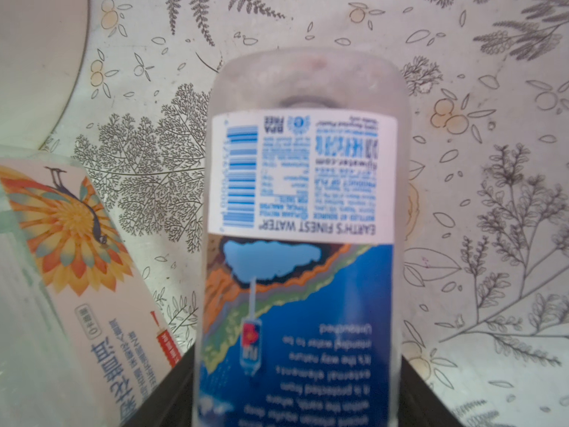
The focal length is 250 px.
From the camera's point of view, is the point at (111, 113) more than 4in away?
Options: No | Yes
Yes

From the camera's point of view, is the point at (459, 364) more than 11in away?
Options: No | Yes
No

From the camera's point of view, is the point at (510, 131) more than 7in away?
Options: Yes | No
No

From the camera's point of view, is the point at (73, 117) more than 10in away?
Options: Yes | No
No

From the camera's point of view, is the point at (435, 89) more than 2in away?
Options: No | Yes
Yes

From the camera's point of view, is the point at (497, 295) more than 9in away?
Options: No | Yes
No

Less than 9in from the camera: is that where the point at (67, 178) is?
Options: Yes | No
Yes

How far is the point at (459, 364) to the point at (73, 117)?
Options: 10.0in | 5.1in
10.0in

